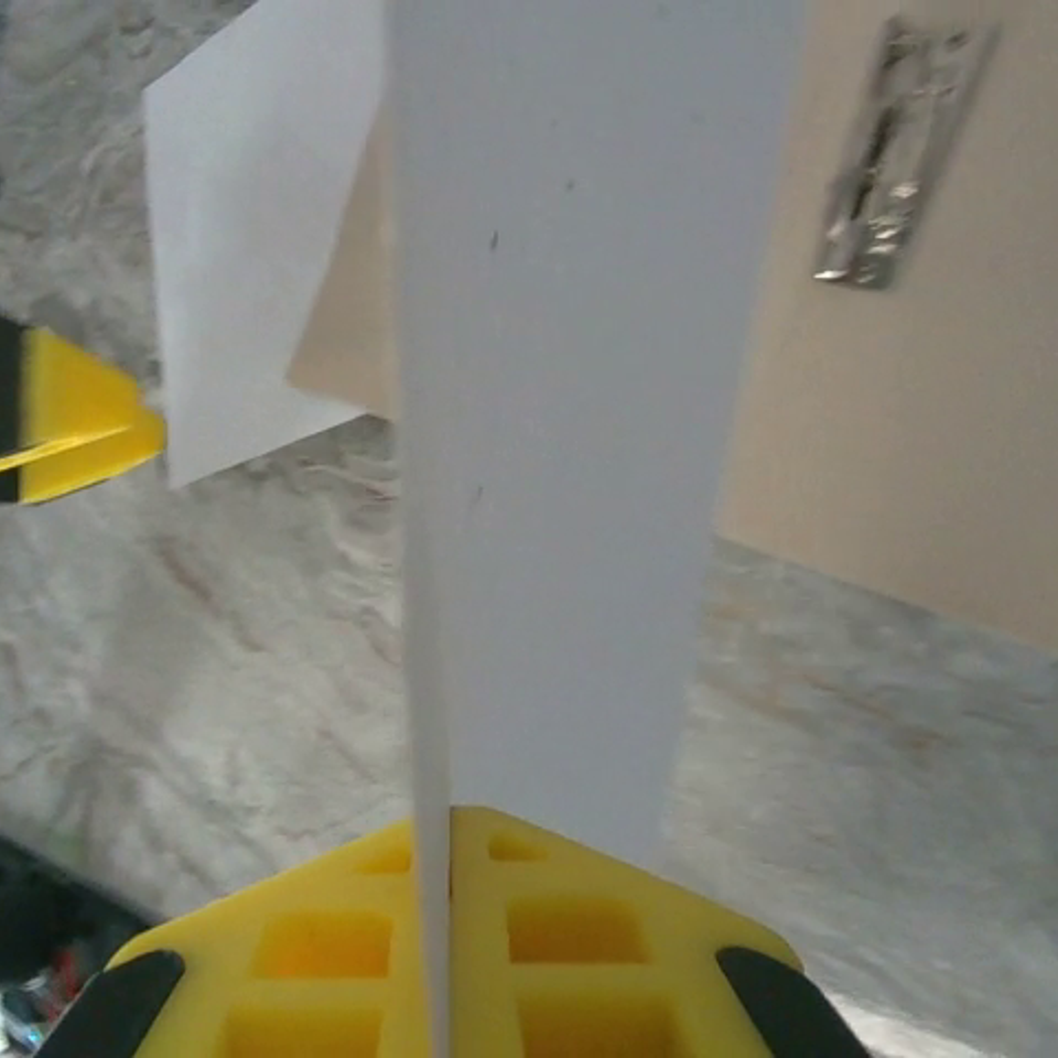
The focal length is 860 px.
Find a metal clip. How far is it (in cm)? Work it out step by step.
Pixel: (924, 76)
Edges: (851, 130), (940, 167)
Apparent size = √((940 − 851)² + (167 − 130)²) = 96 px
True size ≈ 3.6 cm
Distance from the camera = focal length × true size / apparent size = 860 × 3.6 / 96 = 32.2 cm
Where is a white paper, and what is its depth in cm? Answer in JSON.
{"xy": [263, 120], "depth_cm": 53.1}
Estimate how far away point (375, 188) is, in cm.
47.0
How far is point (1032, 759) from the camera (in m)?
0.28
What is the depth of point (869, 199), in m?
0.32
